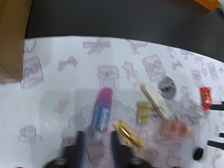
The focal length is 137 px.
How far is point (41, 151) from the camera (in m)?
0.167
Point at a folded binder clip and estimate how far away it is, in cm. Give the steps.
Location: (144, 112)
Edge pixels: (144, 101), (144, 124)
Apparent span = 124 − 101 = 23 px
Actual span ≈ 3.3 cm
Distance from the camera = focal length × actual span ÷ apparent span = 137 × 3.3 ÷ 23 = 19.7 cm
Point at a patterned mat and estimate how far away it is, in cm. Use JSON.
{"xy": [10, 108], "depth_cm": 16.8}
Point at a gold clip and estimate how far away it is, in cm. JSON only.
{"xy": [129, 134], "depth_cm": 18.4}
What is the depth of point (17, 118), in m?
0.168
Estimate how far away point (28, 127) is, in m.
0.169
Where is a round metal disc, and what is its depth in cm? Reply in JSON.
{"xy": [167, 87], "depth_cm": 20.1}
